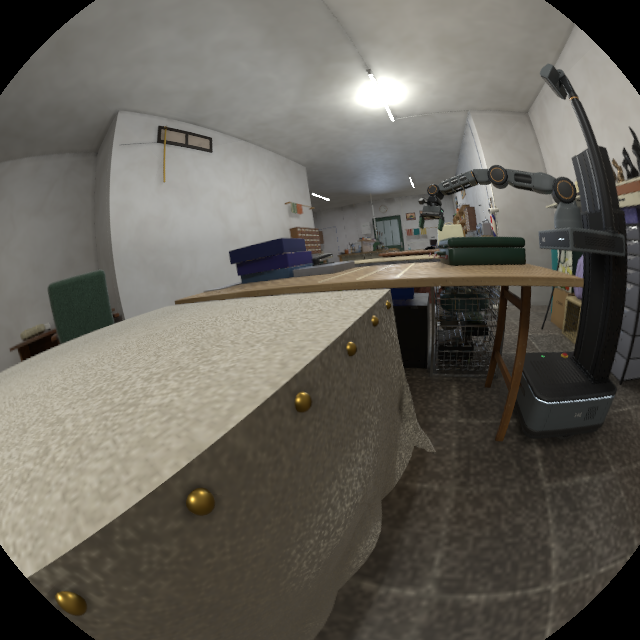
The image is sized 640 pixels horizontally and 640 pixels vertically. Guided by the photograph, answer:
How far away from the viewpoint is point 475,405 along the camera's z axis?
1.01 meters

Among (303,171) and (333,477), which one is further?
(303,171)

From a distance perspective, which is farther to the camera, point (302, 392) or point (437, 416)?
point (437, 416)

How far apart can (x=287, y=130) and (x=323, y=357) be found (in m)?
3.78

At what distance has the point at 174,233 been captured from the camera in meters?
2.00

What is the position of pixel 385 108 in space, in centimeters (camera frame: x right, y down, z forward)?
(87.9, -283.9, 217.4)

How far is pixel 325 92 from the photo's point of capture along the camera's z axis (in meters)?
1.82

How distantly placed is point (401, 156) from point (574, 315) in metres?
4.32

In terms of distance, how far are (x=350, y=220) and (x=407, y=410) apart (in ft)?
30.75

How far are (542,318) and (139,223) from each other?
14.284 feet

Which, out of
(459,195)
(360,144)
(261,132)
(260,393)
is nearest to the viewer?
(260,393)

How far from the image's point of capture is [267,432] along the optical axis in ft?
0.32

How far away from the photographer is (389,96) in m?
1.88

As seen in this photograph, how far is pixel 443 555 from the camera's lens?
1.212ft

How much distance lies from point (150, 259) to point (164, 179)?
33.64 inches

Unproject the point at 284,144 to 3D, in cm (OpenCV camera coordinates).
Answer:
(-58.1, -287.0, 308.3)

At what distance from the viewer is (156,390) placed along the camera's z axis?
0.11 meters

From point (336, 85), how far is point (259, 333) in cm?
302.5

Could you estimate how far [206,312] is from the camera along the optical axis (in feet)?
1.22

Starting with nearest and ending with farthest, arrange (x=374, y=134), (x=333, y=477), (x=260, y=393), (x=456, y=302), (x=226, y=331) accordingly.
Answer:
(x=260, y=393) → (x=333, y=477) → (x=226, y=331) → (x=456, y=302) → (x=374, y=134)

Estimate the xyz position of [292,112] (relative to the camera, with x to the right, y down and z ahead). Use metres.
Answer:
(-0.353, -2.665, 2.186)

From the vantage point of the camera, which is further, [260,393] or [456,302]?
[456,302]

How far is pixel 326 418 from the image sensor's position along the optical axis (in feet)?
0.47
